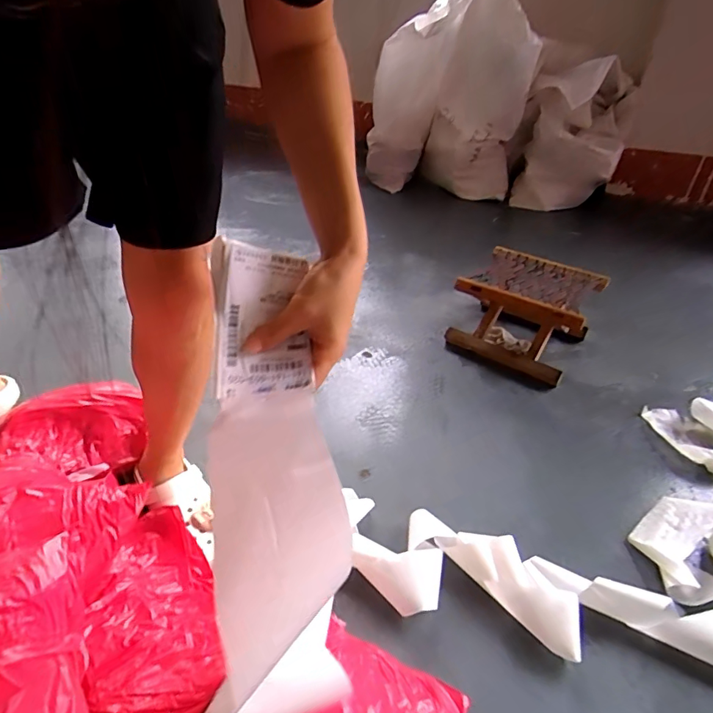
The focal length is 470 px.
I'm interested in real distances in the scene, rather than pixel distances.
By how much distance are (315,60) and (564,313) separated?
728mm

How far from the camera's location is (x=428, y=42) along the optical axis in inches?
65.69

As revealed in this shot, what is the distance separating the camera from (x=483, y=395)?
969mm

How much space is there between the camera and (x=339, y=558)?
0.243m

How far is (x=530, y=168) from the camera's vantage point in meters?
1.812

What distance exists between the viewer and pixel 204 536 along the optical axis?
646 mm

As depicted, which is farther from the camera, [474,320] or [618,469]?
[474,320]

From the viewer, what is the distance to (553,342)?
3.646ft

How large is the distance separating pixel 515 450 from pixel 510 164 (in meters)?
1.501

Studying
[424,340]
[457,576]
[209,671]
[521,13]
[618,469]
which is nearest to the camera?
[209,671]

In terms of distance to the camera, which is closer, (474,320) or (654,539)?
(654,539)

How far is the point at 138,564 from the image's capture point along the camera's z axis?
587 millimetres

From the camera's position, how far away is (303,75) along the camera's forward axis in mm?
388

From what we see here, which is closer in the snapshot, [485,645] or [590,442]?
[485,645]

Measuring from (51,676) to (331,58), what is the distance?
1.801ft

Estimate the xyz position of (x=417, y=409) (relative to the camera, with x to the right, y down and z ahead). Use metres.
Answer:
(0.121, 0.107, 0.939)

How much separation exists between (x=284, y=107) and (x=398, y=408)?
2.101 feet

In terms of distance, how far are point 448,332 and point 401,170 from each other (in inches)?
43.42

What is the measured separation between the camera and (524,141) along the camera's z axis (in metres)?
1.860

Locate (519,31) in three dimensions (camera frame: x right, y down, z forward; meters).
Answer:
(0.549, -1.092, 1.581)

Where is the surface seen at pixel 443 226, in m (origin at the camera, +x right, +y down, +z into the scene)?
(0.358, -0.533, 1.934)

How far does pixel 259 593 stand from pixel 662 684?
1.947ft

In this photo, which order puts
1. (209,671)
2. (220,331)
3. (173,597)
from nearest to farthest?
1. (220,331)
2. (209,671)
3. (173,597)
